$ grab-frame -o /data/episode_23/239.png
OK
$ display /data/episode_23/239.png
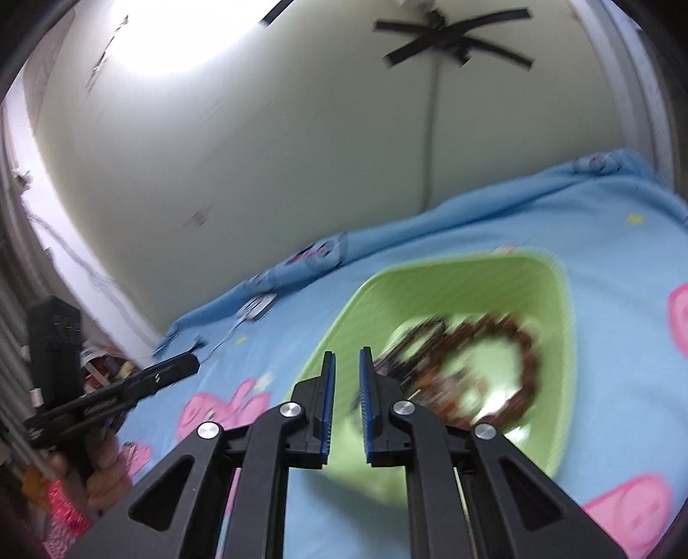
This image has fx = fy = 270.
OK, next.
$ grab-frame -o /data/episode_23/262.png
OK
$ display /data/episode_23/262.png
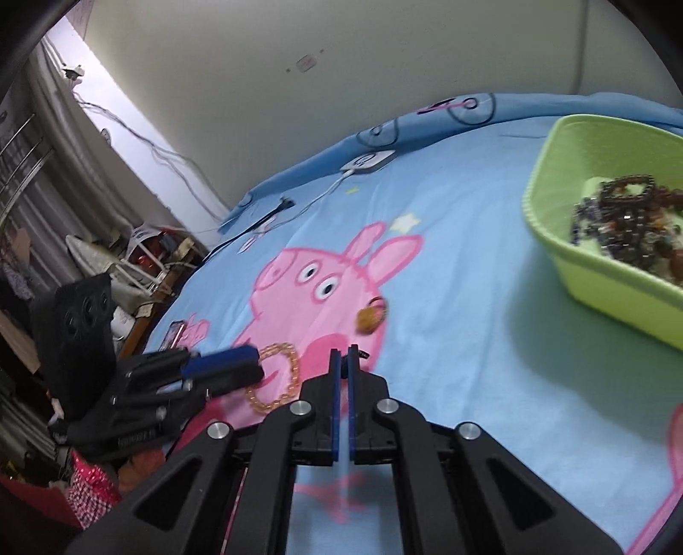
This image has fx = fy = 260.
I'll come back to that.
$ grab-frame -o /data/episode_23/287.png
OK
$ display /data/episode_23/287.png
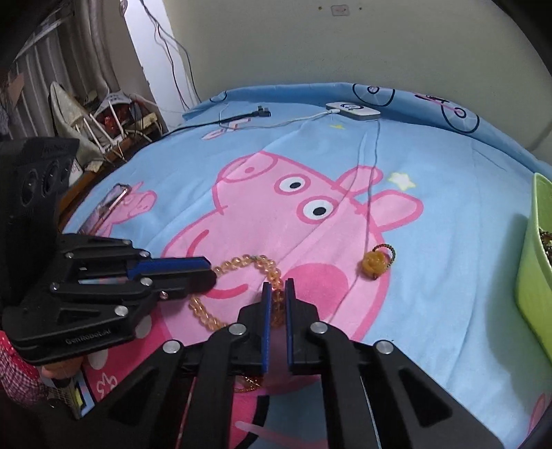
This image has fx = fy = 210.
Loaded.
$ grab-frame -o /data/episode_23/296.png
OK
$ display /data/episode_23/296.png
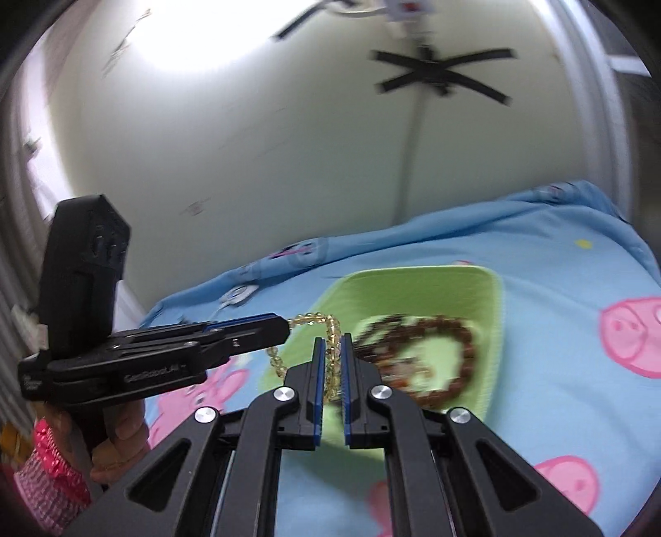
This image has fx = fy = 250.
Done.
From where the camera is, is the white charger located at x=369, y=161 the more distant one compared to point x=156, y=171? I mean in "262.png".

No.

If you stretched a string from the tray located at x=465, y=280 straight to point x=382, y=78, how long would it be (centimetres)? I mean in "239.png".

26.8 cm.

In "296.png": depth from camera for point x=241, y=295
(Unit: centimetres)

48.8 cm.

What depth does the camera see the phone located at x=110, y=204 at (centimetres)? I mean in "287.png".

27.5 cm.

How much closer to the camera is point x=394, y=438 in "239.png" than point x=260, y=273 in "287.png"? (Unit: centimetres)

7.4 cm.

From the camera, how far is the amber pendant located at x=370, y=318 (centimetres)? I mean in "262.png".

17.0 cm.

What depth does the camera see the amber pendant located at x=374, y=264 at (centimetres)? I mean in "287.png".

12.1 cm.

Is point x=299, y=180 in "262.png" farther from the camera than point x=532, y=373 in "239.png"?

Yes.

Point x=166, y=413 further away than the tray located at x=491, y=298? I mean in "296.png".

Yes.

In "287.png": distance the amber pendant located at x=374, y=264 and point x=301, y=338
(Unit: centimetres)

7.1 cm.

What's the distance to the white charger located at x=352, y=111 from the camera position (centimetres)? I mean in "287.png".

29.1 cm.

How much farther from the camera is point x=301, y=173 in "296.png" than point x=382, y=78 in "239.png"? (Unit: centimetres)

13.7 cm.

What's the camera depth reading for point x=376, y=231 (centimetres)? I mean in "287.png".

14.4 cm.

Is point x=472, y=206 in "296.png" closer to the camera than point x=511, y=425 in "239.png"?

No.

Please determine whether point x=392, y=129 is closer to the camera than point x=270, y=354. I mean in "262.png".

No.

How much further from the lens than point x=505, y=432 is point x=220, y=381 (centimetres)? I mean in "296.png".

18.4 cm.

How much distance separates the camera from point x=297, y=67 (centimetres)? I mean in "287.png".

34.5 cm.

